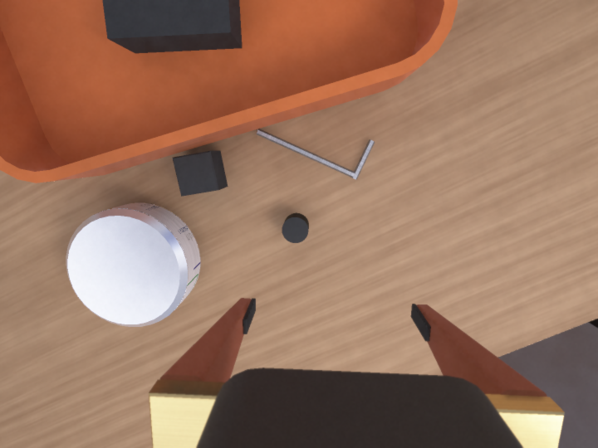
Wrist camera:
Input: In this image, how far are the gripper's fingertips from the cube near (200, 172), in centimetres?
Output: Close to 13.0 centimetres.
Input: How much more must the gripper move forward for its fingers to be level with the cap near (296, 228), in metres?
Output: 0.093 metres or so.
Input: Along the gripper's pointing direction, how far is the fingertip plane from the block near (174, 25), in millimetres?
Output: 72 millimetres in the pointing direction.
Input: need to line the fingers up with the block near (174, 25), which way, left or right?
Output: Pretty sure it's left.
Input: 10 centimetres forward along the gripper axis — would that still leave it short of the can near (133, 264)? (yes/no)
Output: No.
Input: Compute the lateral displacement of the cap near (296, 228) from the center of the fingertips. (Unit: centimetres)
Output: Around 2.1 centimetres left.
